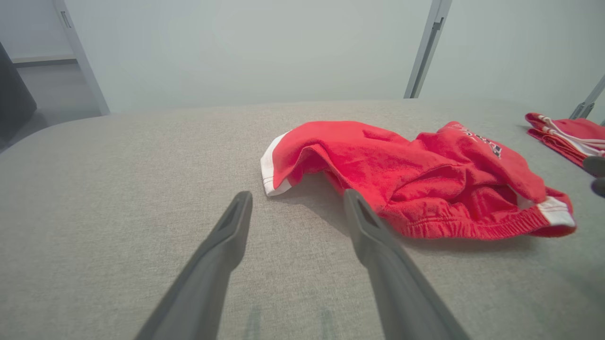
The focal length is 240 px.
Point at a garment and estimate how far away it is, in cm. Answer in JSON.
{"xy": [416, 175], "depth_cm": 19.5}
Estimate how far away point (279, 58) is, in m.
0.665
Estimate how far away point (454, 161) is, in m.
0.202
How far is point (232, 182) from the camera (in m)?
0.247
